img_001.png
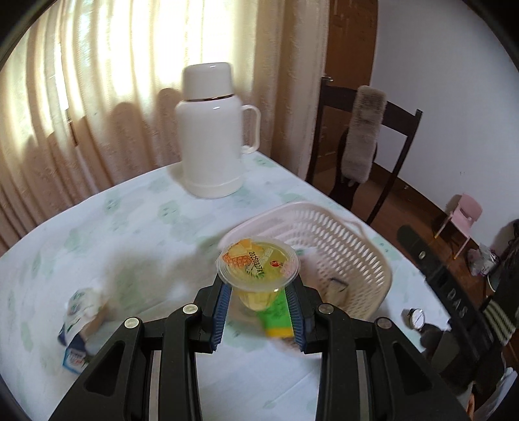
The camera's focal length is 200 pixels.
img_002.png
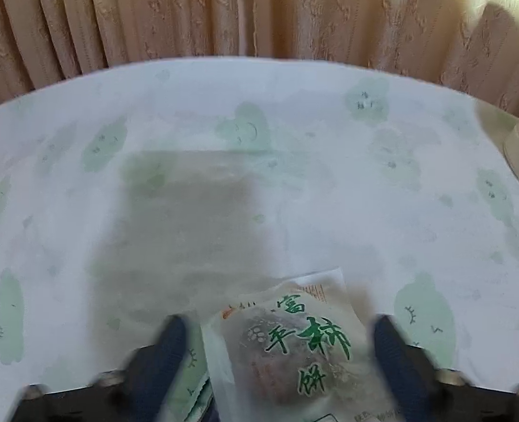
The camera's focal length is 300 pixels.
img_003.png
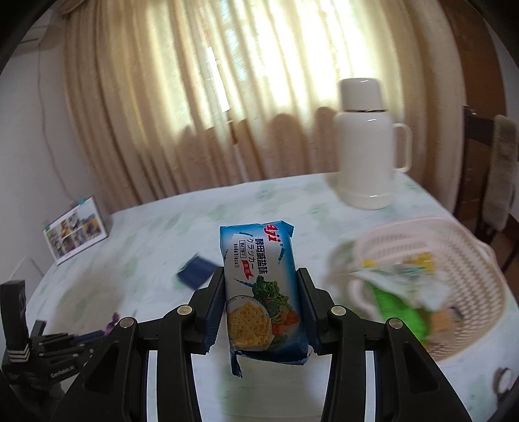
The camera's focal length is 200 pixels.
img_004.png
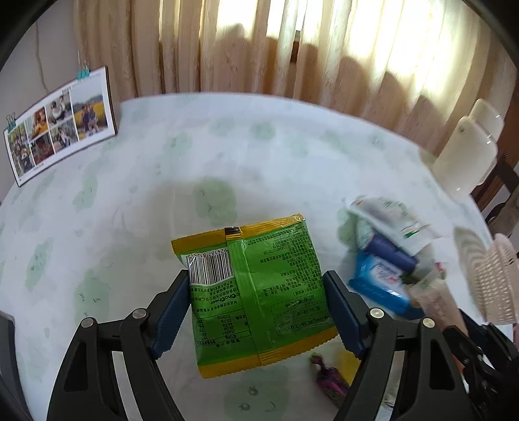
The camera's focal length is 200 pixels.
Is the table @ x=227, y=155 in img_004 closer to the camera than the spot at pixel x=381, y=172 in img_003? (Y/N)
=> Y
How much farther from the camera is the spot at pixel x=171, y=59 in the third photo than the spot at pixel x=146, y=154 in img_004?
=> 403 millimeters
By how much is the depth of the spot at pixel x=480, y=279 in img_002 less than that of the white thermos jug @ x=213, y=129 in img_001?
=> 134 millimeters
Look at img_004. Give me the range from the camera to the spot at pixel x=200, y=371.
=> 85 millimeters
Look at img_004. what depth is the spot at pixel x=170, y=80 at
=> 627 millimeters
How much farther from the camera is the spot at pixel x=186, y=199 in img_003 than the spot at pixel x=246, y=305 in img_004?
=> 414 millimeters
